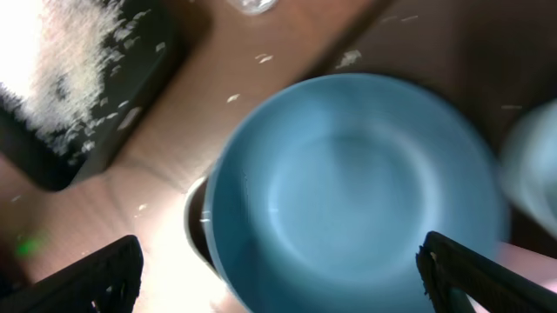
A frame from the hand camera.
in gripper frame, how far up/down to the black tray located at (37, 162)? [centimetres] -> 4.4 centimetres down
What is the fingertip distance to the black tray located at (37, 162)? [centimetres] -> 28.1 centimetres
